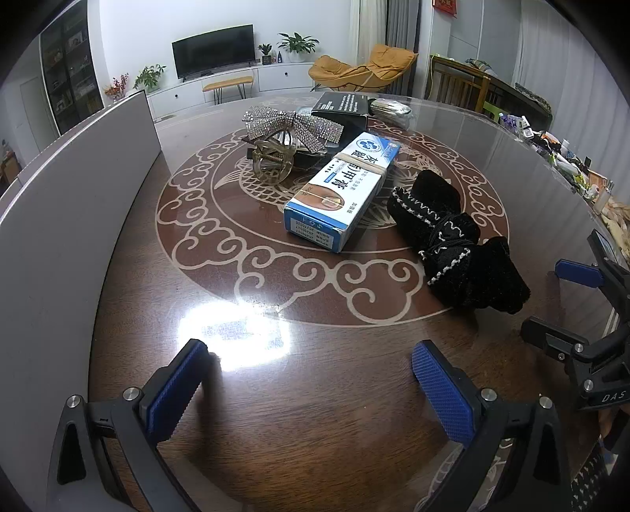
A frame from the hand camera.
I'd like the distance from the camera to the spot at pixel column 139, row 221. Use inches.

6.5 in

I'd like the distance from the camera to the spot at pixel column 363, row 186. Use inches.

5.8 in

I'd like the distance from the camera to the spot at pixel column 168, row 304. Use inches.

4.8 in

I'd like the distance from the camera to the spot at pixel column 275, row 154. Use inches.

6.7 in

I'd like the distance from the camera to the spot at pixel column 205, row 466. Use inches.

2.8 in

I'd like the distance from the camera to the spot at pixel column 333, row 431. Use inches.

3.3 in

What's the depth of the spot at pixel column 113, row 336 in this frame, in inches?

4.2 in

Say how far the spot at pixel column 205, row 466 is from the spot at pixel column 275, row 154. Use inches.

7.9 in

